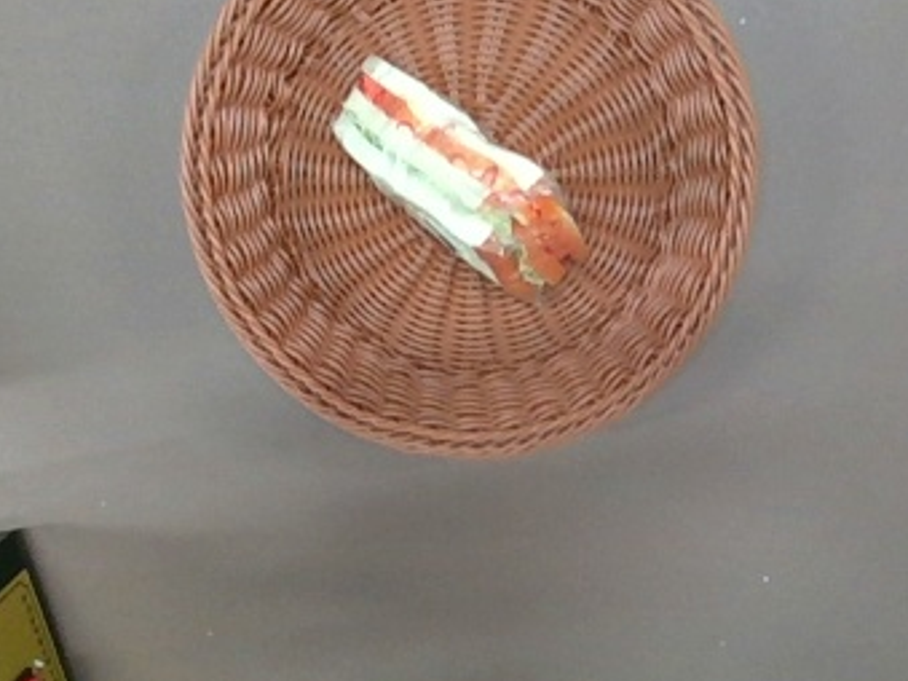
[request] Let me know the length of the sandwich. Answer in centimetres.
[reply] about 14.4 cm
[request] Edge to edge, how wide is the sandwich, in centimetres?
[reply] about 4.8 cm
